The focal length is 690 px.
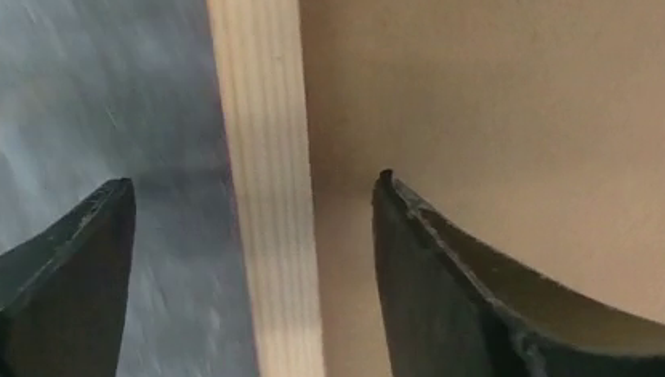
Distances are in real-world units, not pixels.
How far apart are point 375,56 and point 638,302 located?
12.0 centimetres

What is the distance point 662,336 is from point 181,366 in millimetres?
144

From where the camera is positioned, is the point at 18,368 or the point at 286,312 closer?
the point at 18,368

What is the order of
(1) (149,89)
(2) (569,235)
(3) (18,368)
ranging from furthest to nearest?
(2) (569,235) > (1) (149,89) > (3) (18,368)

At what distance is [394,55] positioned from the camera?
0.147 meters

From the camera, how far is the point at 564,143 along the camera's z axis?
0.564ft

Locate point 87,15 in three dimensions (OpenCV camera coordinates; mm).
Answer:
(-49, -34, 130)

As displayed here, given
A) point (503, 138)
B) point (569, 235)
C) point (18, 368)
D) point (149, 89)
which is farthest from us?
point (569, 235)

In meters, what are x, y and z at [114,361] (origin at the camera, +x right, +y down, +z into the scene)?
(-0.040, 0.031, 0.127)

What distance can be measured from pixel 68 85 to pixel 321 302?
0.277 ft

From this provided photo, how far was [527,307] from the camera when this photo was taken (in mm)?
84

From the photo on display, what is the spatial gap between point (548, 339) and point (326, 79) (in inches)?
3.44

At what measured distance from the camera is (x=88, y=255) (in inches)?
4.08

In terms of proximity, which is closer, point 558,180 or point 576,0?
point 576,0

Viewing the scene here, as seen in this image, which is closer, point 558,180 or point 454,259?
point 454,259

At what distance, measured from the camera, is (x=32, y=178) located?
0.149m

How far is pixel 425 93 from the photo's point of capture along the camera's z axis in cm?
15.4

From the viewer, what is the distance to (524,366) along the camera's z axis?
69mm

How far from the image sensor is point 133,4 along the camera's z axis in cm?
13.1

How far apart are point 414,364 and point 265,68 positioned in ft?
0.190

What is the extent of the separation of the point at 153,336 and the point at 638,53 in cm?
13.7

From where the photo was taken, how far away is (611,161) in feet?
0.587

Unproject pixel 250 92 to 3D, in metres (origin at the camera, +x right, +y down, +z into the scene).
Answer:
(-0.016, -0.018, 0.131)
